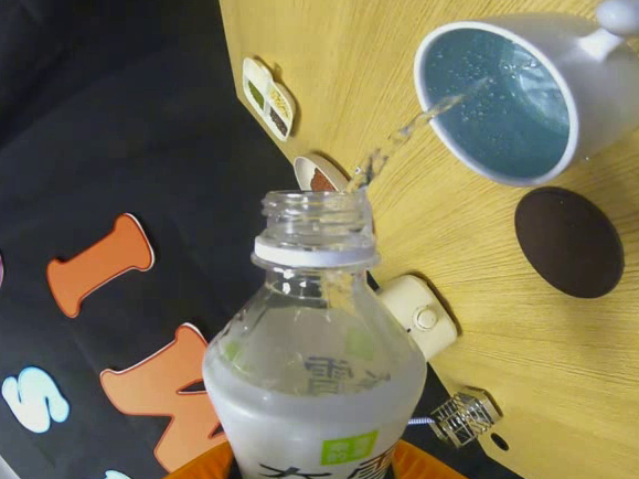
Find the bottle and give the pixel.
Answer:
(311, 395)

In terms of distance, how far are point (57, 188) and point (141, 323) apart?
48.3cm

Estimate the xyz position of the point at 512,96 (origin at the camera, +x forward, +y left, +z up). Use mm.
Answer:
(168, -107, 96)

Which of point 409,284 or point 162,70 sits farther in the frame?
point 162,70

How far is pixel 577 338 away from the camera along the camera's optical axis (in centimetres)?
27.0

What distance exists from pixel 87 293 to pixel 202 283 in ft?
0.95

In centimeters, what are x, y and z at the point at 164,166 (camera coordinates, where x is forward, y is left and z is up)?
(78.7, 35.9, 20.8)

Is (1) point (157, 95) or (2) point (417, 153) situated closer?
(2) point (417, 153)

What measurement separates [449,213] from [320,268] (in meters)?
0.33

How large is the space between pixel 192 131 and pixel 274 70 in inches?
14.65

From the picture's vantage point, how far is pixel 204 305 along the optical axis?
712mm

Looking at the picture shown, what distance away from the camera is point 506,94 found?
0.554 feet

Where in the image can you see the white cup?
[595,85]

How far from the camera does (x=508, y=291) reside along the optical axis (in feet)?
1.14

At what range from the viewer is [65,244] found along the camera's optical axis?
0.73m

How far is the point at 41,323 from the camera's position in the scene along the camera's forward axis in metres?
0.67

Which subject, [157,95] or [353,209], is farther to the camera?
[157,95]

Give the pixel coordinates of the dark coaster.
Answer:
(568, 242)

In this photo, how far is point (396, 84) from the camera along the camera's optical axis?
313 mm

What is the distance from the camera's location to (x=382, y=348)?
8.6cm
